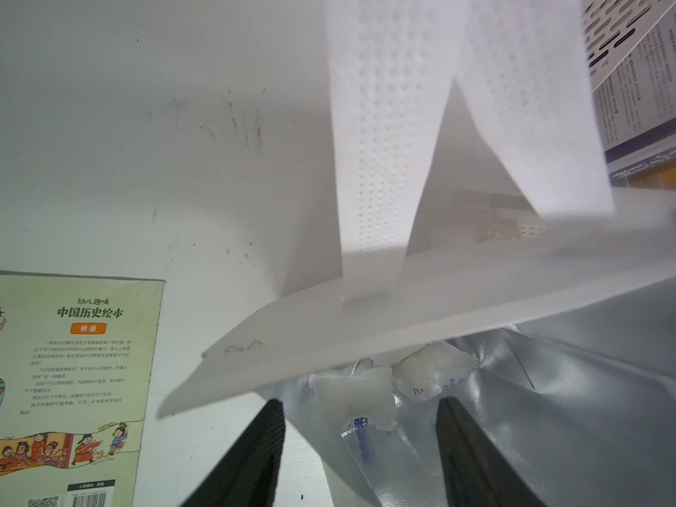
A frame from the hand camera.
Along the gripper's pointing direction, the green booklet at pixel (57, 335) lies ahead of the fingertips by 15.5 centimetres.
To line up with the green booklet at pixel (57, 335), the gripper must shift left.
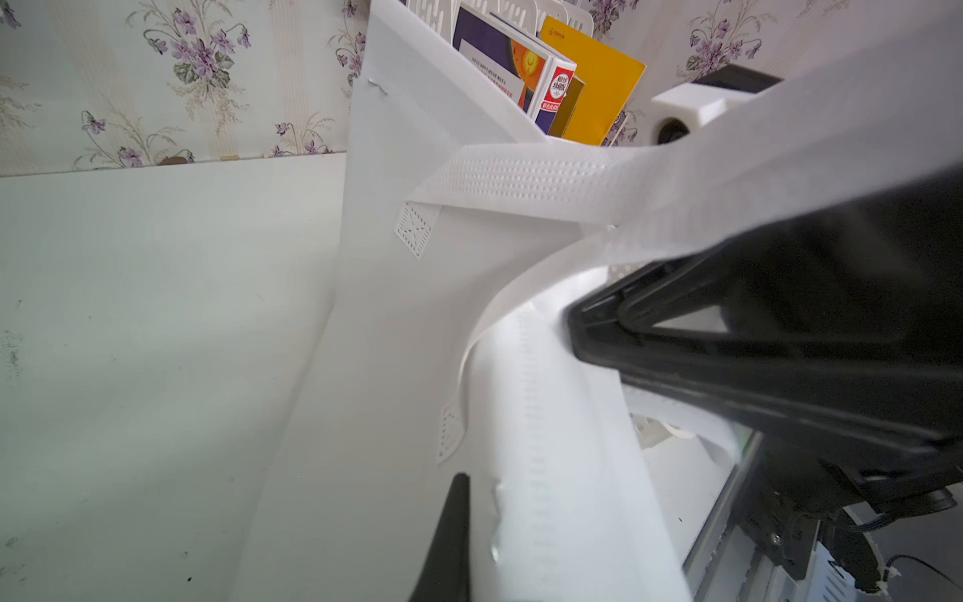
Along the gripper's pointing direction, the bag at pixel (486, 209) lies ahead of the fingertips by 5.0 centimetres.
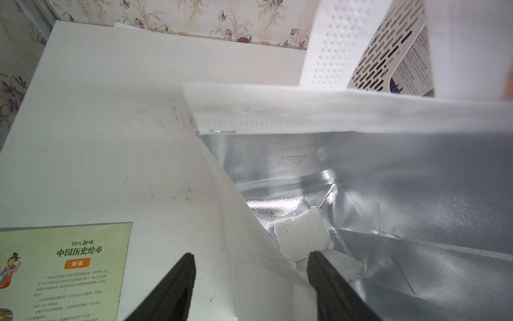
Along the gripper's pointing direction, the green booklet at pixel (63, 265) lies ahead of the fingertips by 9.9 centimetres.
